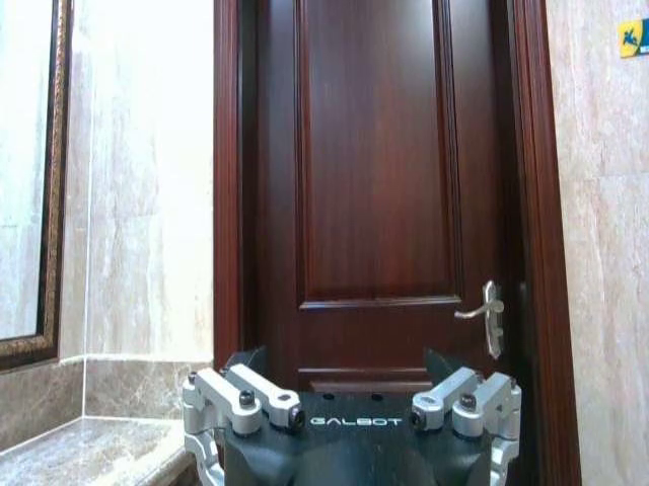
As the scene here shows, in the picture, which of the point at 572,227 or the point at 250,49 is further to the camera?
the point at 250,49

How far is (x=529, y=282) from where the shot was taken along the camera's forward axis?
72.6 cm

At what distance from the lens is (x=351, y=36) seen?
93.5 centimetres

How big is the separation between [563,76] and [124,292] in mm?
1153

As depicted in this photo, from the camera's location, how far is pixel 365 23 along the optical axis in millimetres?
932

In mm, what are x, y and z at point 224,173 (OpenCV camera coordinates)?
(-263, -137, 829)

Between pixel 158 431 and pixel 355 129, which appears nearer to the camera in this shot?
pixel 158 431

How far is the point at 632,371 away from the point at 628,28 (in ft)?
1.840

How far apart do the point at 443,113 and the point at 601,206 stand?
387mm

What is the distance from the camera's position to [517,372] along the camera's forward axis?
29.66 inches

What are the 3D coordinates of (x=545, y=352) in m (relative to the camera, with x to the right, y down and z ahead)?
(0.458, 0.170, 0.692)

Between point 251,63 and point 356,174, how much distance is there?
1.281 feet

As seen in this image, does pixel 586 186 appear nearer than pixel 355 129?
Yes

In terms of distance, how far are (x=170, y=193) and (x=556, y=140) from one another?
93.6cm

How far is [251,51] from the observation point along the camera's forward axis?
3.101 ft

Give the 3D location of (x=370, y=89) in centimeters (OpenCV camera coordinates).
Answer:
(11.6, -32.6, 91.3)

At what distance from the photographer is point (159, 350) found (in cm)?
83.8

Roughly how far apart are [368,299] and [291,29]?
629 millimetres

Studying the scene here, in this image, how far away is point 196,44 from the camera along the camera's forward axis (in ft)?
2.942

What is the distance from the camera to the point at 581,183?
2.371 ft

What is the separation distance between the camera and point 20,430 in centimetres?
72.3
